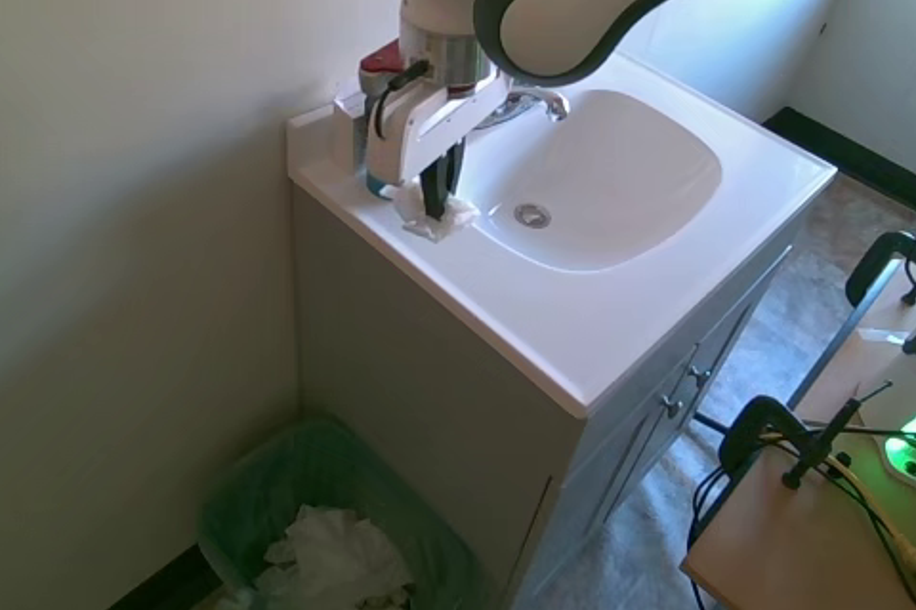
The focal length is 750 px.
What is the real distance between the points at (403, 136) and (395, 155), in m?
0.02
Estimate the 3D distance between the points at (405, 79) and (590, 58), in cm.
17.1
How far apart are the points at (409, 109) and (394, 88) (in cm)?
2.2
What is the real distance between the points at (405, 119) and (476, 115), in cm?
12.7
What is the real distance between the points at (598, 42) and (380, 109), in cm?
19.0
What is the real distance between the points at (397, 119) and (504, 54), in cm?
13.1
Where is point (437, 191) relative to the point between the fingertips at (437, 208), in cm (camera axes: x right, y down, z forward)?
0.2, -1.6, -3.5
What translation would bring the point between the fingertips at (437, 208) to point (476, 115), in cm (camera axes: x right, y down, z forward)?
4.0, -8.9, -5.8
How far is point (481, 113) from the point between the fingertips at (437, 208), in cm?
11.4
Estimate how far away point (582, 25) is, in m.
0.50
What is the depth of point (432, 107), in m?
0.65
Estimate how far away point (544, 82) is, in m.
0.54
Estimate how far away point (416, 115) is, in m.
0.63
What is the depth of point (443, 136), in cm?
68.8
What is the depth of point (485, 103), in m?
0.74
